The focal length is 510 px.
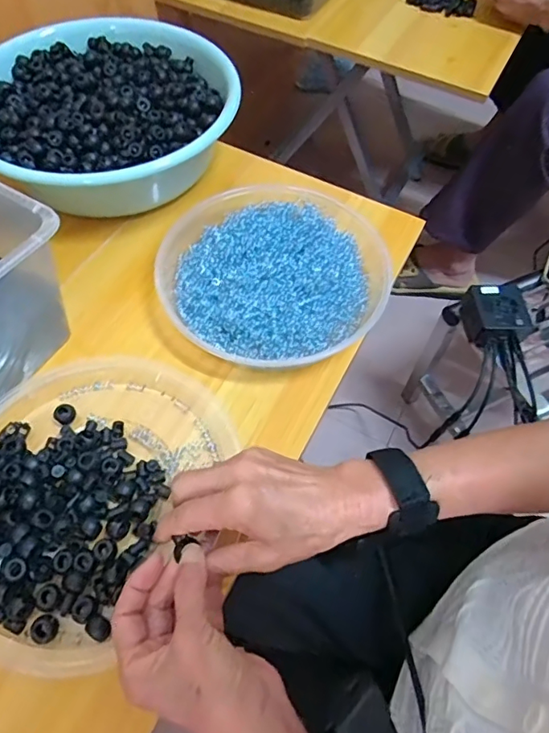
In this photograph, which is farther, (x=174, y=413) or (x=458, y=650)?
(x=174, y=413)

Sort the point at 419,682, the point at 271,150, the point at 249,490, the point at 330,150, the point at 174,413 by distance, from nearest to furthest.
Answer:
the point at 249,490 → the point at 419,682 → the point at 174,413 → the point at 330,150 → the point at 271,150

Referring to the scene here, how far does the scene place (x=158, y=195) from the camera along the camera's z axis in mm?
606

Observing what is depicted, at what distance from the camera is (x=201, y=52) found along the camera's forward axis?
0.591 m

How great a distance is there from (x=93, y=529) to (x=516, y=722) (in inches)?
11.52

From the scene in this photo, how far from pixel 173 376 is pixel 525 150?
0.669 metres

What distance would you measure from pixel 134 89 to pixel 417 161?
895mm

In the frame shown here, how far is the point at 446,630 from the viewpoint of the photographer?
0.370 m

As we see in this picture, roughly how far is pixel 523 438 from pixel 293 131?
1194 mm

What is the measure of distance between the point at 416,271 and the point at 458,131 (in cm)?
58.4

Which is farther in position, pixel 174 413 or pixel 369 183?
pixel 369 183

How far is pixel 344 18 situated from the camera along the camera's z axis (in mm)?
1089

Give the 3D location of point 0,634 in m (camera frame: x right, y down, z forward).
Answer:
(-0.185, 0.180, 0.360)

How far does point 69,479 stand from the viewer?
40.9cm

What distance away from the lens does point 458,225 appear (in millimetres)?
939

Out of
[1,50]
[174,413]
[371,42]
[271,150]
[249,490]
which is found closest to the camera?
[249,490]

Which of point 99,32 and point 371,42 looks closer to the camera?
point 99,32

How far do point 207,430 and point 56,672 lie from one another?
0.640ft

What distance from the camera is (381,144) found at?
48.08 inches

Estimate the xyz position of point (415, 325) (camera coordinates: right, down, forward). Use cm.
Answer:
(32.4, -9.7, 116.8)

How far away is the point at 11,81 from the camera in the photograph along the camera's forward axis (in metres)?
0.570

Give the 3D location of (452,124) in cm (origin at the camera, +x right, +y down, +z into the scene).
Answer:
(49.8, -68.0, 138.7)

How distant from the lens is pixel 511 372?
0.695m
